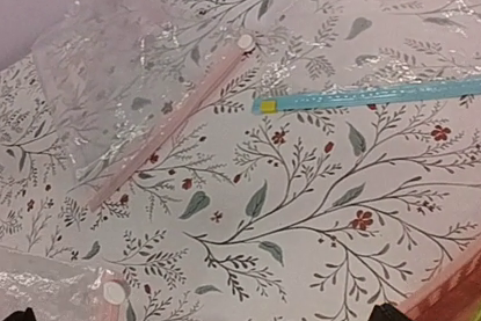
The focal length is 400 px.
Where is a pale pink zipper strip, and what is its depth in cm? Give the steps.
Position in the image: (232, 58)
Opposite edges: (92, 210), (251, 37)
Span in pixels = √((251 − 92)² + (210 − 37)²) = 235 px
Physical span ≈ 25.2 cm
Depth = focal length × physical span / span in pixels = 400 × 25.2 / 235 = 42.9 cm
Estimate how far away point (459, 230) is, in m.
0.224
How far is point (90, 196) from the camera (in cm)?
43.5
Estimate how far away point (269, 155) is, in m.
0.337
